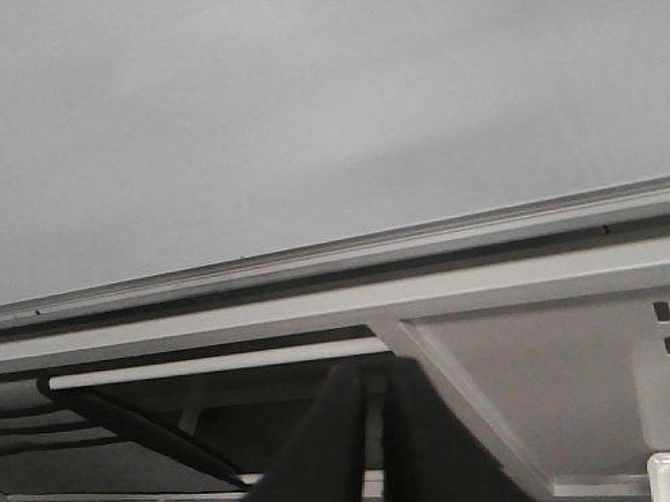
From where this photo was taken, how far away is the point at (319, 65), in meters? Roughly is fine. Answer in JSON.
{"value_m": 0.23}

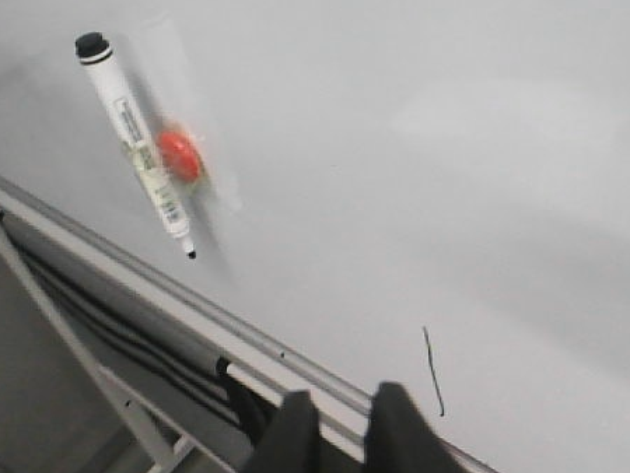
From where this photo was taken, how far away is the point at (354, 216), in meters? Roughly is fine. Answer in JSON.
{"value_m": 0.29}

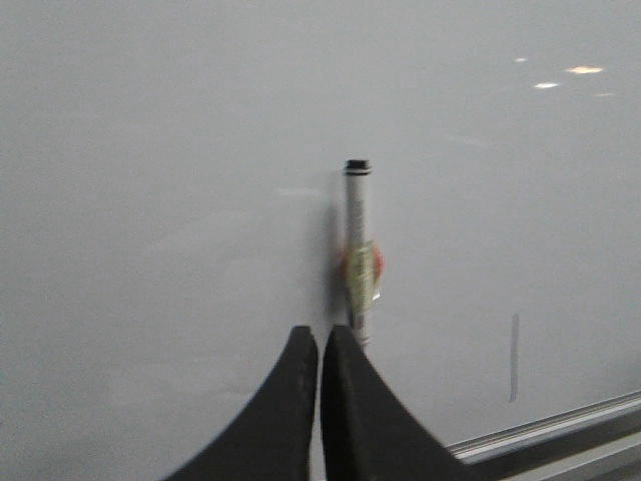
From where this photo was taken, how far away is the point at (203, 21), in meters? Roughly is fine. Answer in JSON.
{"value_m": 0.26}

